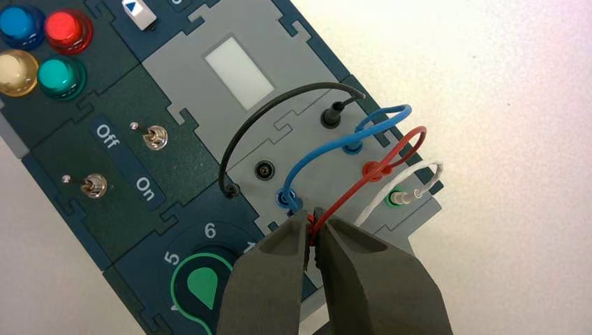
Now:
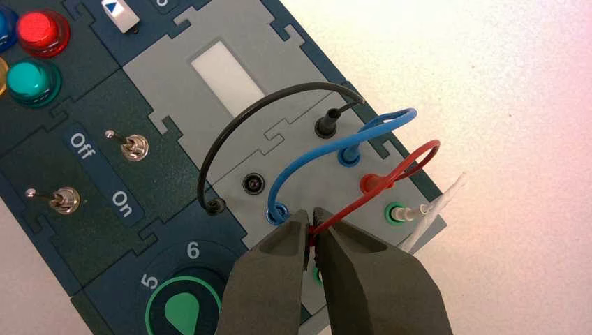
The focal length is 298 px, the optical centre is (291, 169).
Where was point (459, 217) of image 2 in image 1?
[457, 201]
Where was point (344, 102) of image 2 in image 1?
[348, 96]
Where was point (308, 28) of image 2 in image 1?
[314, 21]
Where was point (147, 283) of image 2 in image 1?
[170, 260]
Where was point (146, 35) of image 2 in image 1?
[163, 32]
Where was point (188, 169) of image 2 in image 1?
[205, 157]
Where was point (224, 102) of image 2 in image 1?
[236, 94]
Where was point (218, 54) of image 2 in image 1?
[230, 50]
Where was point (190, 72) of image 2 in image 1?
[204, 67]
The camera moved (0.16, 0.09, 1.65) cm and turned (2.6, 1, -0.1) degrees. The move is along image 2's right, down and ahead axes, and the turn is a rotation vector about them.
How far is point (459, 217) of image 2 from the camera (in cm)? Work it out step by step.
Match in image 1: (457, 201)
Lens distortion: small
Corrected for the turn = (457, 201) rotated by (-2.6, -1, 0.1) degrees = (451, 215)
Disparity in x = 451 - 459 = -8 px, too small to triangulate
Depth ~ 26.5 cm
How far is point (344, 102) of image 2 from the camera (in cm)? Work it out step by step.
Match in image 1: (348, 96)
Lens distortion: small
Corrected for the turn = (348, 96) rotated by (-2.6, -1, 0.1) degrees = (342, 110)
Disparity in y = 110 - 102 = 8 px, too small to triangulate
Depth ~ 18.8 cm
